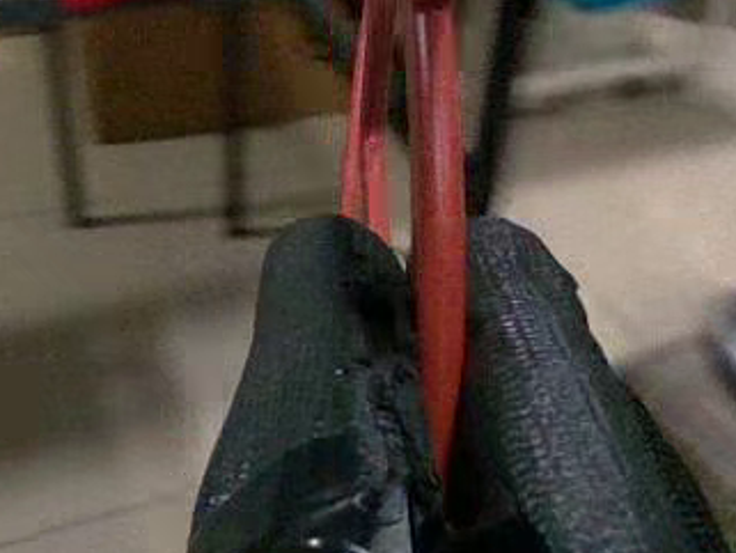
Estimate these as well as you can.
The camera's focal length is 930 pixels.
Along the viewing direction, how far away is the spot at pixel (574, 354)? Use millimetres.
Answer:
68
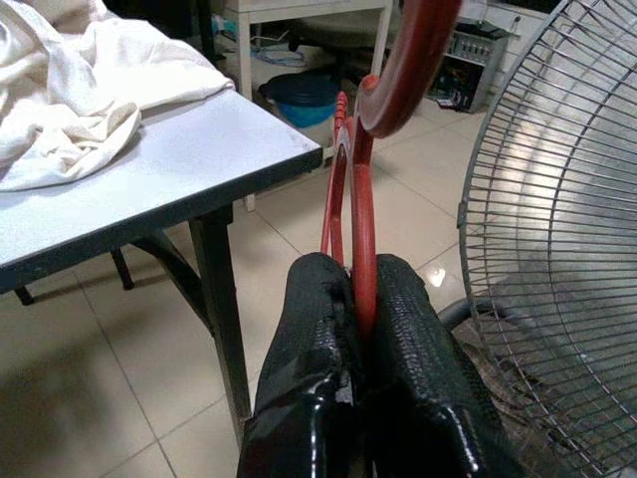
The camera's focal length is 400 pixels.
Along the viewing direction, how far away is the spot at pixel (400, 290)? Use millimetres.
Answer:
73
